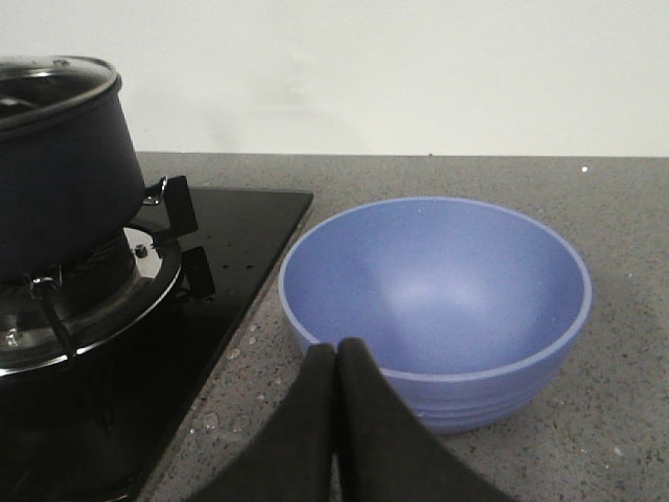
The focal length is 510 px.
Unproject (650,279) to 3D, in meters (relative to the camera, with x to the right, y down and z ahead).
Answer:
(0.209, 0.026, 0.346)

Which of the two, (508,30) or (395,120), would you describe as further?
(395,120)

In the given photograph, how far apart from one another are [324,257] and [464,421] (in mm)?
130

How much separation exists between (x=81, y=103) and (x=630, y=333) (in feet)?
1.115

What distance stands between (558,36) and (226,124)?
1.180 feet

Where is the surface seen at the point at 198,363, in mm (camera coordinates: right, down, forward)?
(-84, 73, 306)

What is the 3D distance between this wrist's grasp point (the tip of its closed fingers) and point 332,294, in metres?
0.195

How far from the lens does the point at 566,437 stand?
249 mm

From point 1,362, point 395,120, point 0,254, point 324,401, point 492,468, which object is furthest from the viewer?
point 395,120

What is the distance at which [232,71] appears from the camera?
56.2 cm

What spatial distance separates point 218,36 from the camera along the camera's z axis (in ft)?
1.789

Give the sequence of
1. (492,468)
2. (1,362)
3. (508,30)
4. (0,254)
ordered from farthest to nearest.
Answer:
(508,30) → (1,362) → (0,254) → (492,468)

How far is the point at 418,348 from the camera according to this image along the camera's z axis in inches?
11.65

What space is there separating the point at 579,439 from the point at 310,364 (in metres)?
0.204

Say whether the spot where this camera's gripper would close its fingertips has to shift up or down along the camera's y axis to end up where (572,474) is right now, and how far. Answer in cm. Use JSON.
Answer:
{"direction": "down", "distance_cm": 7.4}

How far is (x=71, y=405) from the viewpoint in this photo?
284 mm

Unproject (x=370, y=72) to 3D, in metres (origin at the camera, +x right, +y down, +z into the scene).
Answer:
(0.033, -0.174, 0.533)

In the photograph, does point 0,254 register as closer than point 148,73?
Yes

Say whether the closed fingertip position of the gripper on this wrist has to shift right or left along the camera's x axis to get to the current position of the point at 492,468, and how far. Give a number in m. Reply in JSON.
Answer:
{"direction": "right", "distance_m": 0.071}

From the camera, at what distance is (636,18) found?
457mm

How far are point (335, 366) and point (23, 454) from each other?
23.9 cm

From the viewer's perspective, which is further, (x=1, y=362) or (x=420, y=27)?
(x=420, y=27)

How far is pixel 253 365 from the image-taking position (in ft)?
1.011

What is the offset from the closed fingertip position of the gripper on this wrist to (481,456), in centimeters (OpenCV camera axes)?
(6.7, 7.1, 12.7)

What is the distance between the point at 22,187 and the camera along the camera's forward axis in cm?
26.8

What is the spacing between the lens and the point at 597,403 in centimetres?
26.5

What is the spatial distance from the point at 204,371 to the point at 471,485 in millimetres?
260
